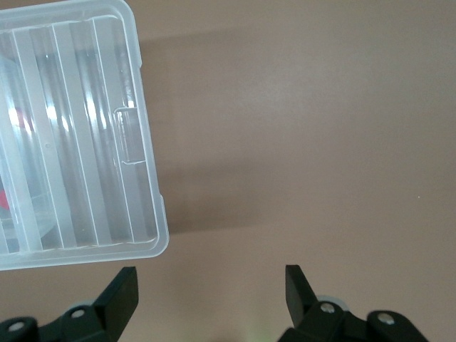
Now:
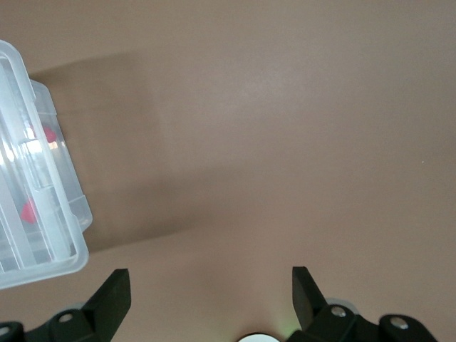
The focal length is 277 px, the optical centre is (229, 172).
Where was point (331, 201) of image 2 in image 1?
[316, 227]
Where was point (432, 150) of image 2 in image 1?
[429, 187]
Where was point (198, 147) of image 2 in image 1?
[185, 153]
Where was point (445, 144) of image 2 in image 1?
[443, 183]
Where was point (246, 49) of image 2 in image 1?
[245, 59]
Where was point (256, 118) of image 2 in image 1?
[248, 132]
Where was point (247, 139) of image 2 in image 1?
[236, 152]
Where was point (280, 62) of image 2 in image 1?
[279, 76]
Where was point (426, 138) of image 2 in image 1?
[424, 174]
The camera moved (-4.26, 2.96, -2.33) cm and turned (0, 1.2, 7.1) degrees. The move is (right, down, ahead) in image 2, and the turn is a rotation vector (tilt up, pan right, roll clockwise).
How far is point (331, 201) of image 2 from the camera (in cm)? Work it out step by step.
Match in image 1: (316, 227)
Lens distortion: small
With the camera's turn undone = (316, 227) rotated by (0, -1.2, -7.1) degrees = (316, 216)
Shift in x = 316 - 331 = -15 px
Pixels from centre = 316 - 229 = 87 px
Depth = (focal length · move right - pixels from centre · move ahead) / shift = (277 · (-4.26) - 87 · (-2.33)) / (-15) = (-1180.02 - (-202.71)) / (-15) = -977.31 / (-15) = 65.2 cm
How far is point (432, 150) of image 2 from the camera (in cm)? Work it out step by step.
Match in image 1: (429, 187)
Lens distortion: small
With the camera's turn undone = (429, 187) rotated by (0, -1.2, -7.1) degrees = (421, 163)
Shift in y = 163 - 150 = 13 px
Pixels from centre = 163 - 172 = -9 px
Depth = (focal length · move down - pixels from centre · move ahead) / shift = (277 · 2.96 - (-9) · (-2.33)) / 13 = (819.92 - 20.97) / 13 = 798.95 / 13 = 61.5 cm
